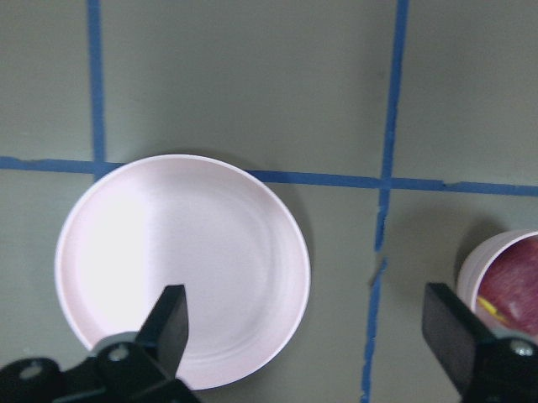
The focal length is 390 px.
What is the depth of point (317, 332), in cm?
36.5
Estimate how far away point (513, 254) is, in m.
0.320
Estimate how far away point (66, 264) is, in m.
0.305
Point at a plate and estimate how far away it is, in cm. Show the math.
Pixel: (189, 220)
Edges: (66, 221), (304, 312)
Size in the image = √((304 − 66)² + (312 − 221)²) = 255 px
Physical size ≈ 19.9 cm
Distance from the camera = focal length × physical size ÷ size in the image = 390 × 19.9 ÷ 255 = 30.4 cm
